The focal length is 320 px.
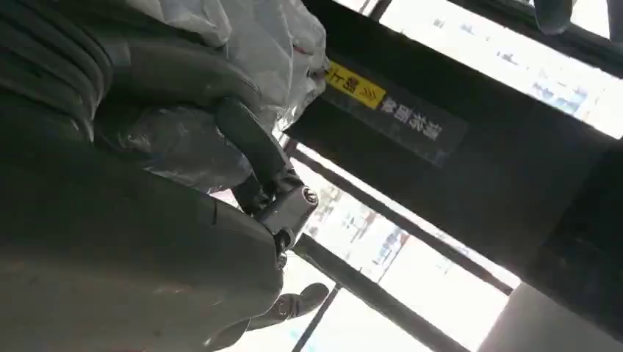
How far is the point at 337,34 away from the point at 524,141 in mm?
205

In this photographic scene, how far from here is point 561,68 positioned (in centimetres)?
237.2

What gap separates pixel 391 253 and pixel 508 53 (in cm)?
182.7

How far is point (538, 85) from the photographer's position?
2.393m

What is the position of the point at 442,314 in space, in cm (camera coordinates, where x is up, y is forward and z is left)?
(-106.5, 245.5, -100.9)

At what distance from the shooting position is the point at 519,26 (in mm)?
2518

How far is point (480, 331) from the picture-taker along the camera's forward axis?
2.375 meters

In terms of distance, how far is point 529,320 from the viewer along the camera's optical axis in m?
2.176

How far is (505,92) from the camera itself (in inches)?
11.34

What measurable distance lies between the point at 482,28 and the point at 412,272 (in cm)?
204.6

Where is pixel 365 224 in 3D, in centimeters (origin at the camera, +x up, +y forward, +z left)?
(-38.4, 266.8, -44.1)

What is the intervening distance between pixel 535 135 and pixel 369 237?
2442 mm

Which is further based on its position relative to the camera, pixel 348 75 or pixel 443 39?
pixel 443 39

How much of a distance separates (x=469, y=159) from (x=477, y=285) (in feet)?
8.385

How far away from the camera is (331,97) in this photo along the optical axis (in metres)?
0.324

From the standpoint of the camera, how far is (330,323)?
261.4 cm

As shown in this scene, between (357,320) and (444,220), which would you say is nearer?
(444,220)

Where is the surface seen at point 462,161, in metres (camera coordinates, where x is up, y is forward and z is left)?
(0.015, 0.292, -0.138)

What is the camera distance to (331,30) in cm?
32.9

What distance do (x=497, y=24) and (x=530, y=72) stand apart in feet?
1.583

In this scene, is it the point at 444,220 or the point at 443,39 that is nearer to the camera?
the point at 444,220
